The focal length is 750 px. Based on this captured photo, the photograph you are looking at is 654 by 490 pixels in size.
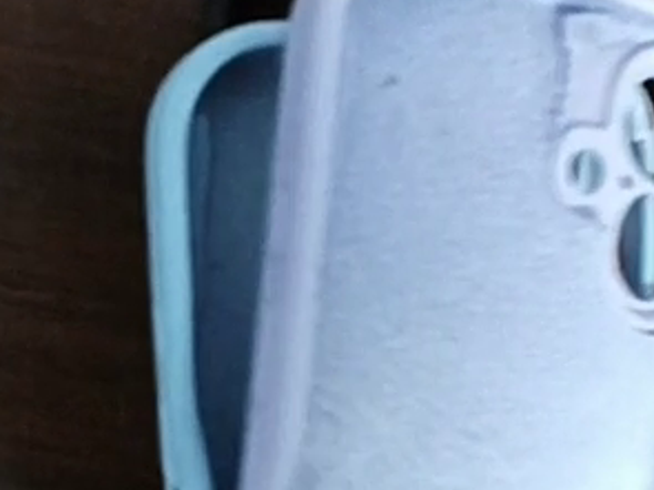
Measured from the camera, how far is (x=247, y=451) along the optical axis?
0.247 ft

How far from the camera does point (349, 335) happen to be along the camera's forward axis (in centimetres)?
8.3

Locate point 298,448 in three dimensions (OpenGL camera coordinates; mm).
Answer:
(-3, -21, -77)

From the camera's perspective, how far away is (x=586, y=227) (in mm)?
95

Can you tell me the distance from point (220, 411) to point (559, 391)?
0.04 m

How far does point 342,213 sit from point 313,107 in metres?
0.01

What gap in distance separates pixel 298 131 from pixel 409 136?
0.02 metres

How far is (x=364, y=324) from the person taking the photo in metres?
0.08

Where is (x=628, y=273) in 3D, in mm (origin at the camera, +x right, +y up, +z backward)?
(43, -4, -100)

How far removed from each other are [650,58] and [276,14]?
0.05m

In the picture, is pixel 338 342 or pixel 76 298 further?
pixel 76 298

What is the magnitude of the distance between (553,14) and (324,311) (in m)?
0.05

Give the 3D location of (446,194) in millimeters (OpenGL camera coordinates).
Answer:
(14, 6, -87)

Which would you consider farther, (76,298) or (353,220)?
(76,298)

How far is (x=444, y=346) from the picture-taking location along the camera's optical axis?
8.9 cm

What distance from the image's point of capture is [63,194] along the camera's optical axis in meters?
0.10

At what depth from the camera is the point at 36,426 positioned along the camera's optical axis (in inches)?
4.11

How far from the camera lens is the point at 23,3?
0.10m

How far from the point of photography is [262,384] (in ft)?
0.24
